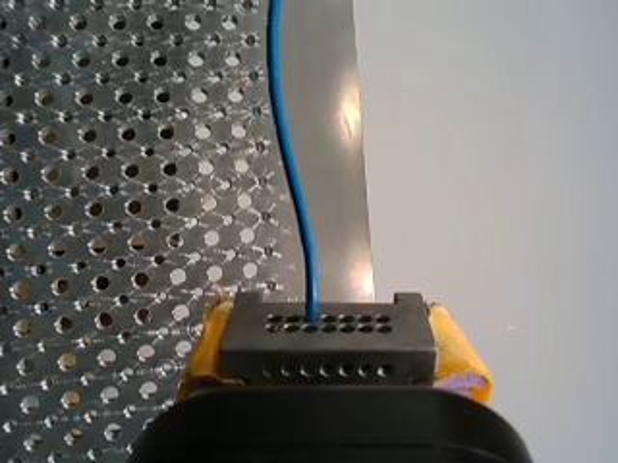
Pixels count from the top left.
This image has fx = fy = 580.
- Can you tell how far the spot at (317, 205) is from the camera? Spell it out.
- thirty-four centimetres
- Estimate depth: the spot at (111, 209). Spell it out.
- thirty-two centimetres
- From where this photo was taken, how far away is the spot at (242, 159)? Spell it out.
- thirty-three centimetres
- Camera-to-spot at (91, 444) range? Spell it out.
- thirty-one centimetres
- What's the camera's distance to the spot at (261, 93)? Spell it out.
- thirty-three centimetres
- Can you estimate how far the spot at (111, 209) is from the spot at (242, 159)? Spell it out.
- eight centimetres
